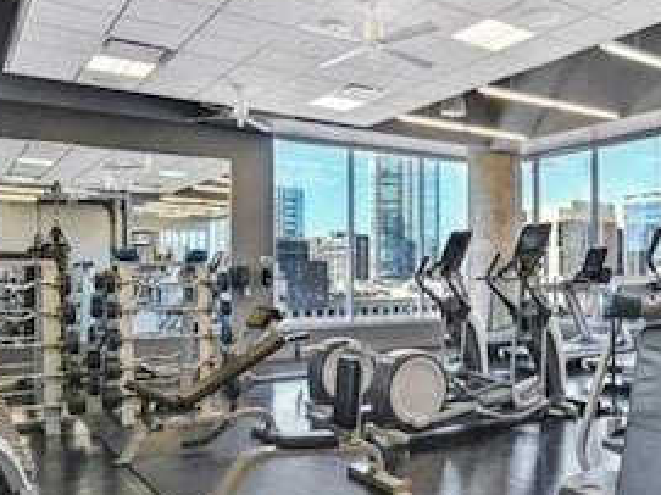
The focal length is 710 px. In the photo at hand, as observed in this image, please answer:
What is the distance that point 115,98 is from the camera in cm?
856

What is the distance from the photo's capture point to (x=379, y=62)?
265 inches

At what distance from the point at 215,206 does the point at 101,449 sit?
4.31m

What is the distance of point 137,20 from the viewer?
5.99m

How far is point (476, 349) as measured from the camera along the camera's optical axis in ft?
20.9

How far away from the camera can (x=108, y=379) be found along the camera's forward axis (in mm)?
6319

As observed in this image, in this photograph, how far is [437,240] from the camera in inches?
440

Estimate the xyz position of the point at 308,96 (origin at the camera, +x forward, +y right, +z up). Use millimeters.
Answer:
(7988, -173, 1618)

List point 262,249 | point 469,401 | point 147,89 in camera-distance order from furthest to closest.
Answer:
point 262,249 > point 147,89 > point 469,401

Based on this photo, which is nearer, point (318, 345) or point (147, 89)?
point (318, 345)

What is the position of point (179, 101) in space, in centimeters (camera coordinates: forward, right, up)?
(899, -168, 169)

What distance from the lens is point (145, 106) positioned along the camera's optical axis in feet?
28.6

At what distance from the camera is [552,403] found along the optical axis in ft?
18.8

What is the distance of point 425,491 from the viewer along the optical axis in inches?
161

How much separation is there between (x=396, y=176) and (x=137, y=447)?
260 inches

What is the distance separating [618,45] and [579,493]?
16.2ft

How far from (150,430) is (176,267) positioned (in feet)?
7.32

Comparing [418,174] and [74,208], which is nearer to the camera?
[74,208]

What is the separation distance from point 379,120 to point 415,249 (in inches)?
104

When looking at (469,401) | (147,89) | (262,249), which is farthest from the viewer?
(262,249)

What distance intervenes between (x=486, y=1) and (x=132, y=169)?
4906mm

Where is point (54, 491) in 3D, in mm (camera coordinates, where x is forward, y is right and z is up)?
(4499, -1561, -1440)
